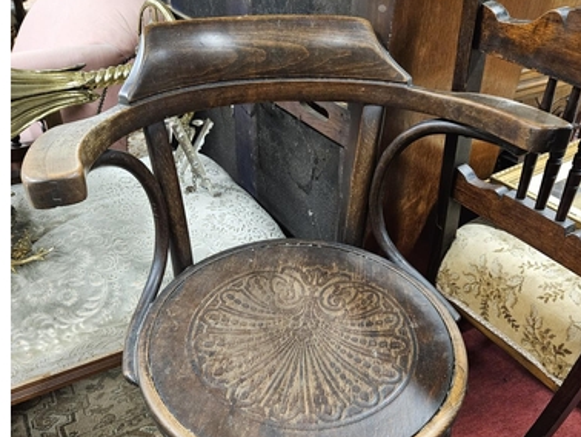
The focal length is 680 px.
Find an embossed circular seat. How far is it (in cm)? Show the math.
Location: (300, 376)
Edges: (140, 366), (463, 382)
Span in pixels = √((463 - 140)² + (382 - 366)²) = 323 px
Physical span ≈ 36.0 cm
Depth = focal length × physical span / span in pixels = 680 × 36.0 / 323 = 75.8 cm
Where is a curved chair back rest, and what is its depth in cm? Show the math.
Location: (257, 76)
Edges: (31, 150), (557, 117)
Span in pixels = √((557 - 31)² + (150 - 117)²) = 527 px
Physical span ≈ 62.7 cm
Depth = focal length × physical span / span in pixels = 680 × 62.7 / 527 = 80.9 cm
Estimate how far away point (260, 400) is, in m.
0.729
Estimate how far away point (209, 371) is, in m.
0.752
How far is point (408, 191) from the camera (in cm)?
102.8
